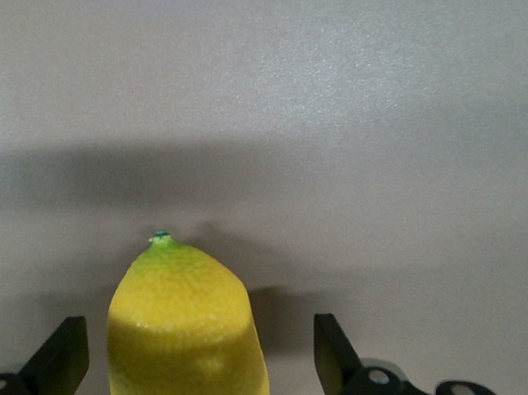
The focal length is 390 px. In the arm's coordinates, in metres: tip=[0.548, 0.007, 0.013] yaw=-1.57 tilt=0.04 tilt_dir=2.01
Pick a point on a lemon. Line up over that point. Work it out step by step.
Lemon: at (186, 352)
Where the gripper would land: (201, 320)
Error right in the picture: about -0.001 m
Error up in the picture: about 0.008 m (measured in the arm's xy plane; from this camera angle, the point appears below the landing spot)
Picture right, in the arm's axes = (cos(yaw), sin(yaw)) = (cos(-1.57), sin(-1.57)) = (0.001, -1.000)
Picture up, in the arm's axes = (-sin(yaw), cos(yaw)) = (1.000, 0.001)
Move = error right * picture right + error up * picture up = -0.001 * (0.001, -1.000) + 0.008 * (1.000, 0.001) = (0.008, 0.001) m
New position = tip + move = (0.548, 0.007) + (0.008, 0.001) = (0.556, 0.008) m
Length of the move = sqrt(0.008^2 + 0.001^2) = 0.008 m
Lined up already (within 0.02 m)? 0.008 < 0.02, so yes
